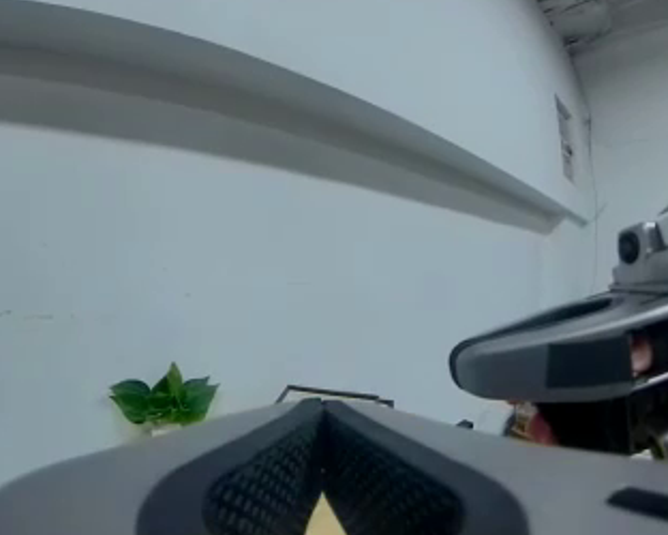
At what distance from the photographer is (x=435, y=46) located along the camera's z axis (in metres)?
0.903

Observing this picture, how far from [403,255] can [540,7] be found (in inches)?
100.42

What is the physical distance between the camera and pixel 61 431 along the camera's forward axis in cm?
49.5

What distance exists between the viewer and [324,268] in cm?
86.4

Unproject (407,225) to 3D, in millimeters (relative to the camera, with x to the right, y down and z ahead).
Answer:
(250, -139, 1071)

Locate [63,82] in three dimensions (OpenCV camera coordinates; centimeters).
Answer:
(-53.0, -35.5, 45.6)

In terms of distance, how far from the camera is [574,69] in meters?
2.362

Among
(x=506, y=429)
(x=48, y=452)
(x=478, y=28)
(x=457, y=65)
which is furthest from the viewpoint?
(x=506, y=429)

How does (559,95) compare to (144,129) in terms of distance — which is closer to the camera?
(144,129)

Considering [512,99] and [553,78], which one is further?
[553,78]

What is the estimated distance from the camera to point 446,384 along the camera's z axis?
127.2 centimetres

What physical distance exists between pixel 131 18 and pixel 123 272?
1.534 ft

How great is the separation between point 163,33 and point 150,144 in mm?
224

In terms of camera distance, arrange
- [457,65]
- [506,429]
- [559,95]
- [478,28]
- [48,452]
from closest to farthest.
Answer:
[48,452] → [457,65] → [478,28] → [506,429] → [559,95]

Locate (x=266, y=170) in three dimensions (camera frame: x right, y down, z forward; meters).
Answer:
(-0.162, -0.234, 0.742)

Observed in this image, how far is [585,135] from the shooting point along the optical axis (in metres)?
2.320

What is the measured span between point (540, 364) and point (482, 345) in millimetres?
27

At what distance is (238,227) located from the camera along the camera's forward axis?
0.710 m

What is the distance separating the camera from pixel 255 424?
0.093m

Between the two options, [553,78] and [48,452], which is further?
[553,78]

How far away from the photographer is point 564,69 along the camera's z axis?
6.775 feet

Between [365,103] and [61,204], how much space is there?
2.290 feet

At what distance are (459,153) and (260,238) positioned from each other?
2.431 feet
